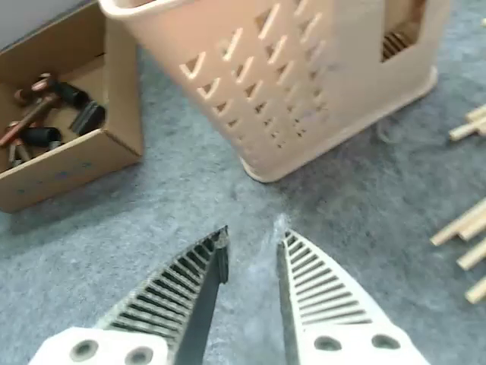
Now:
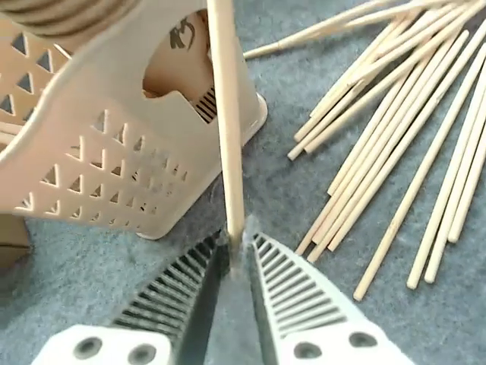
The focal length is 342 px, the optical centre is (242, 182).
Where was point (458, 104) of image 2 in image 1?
out of view
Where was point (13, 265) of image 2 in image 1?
[119, 169]
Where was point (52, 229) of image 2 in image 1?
[164, 146]
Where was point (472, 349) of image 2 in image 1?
out of view
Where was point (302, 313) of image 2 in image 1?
on the gripper
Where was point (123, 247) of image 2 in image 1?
[228, 181]
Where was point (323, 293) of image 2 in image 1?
on the gripper
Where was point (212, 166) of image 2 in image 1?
[352, 122]
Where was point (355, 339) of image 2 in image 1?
on the gripper
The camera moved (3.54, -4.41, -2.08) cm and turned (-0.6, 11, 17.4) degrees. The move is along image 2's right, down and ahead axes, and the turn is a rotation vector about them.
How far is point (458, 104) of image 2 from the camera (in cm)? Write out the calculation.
In image 1: out of view, so can't triangulate
Depth by eye: about 23.1 cm
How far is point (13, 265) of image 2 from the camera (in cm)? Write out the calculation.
In image 1: (119, 169)
Lens distortion: small
Without the rotation = (119, 169) rotated by (0.6, -11, -17.4) degrees = (41, 216)
Disparity in y = 216 - 265 = -49 px
Pixels from centre = 216 - 182 = 34 px
Depth = (focal length * move down - pixels from centre * move ahead) / disparity = (342 * (-4.41) - 34 * (-2.08)) / (-49) = (-1508.22 - (-70.72)) / (-49) = -1437.5 / (-49) = 29.3 cm
